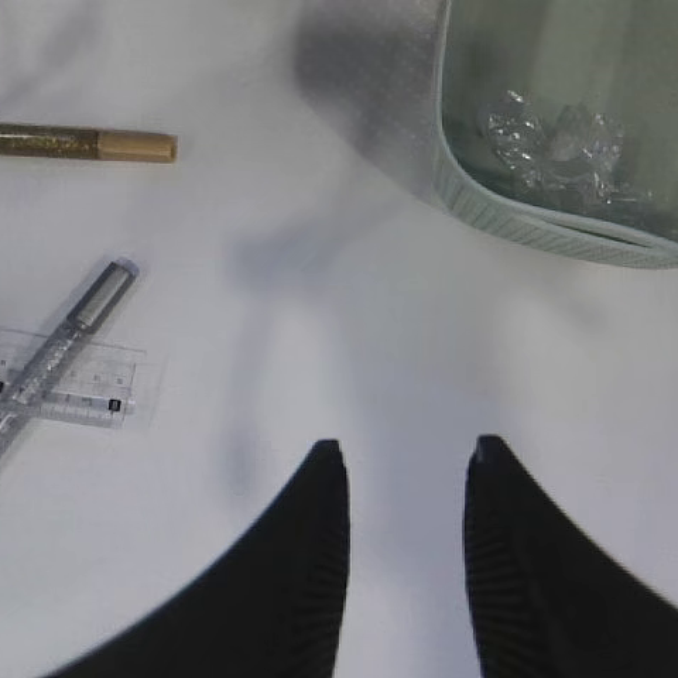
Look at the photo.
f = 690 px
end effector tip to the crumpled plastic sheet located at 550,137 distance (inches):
9.2
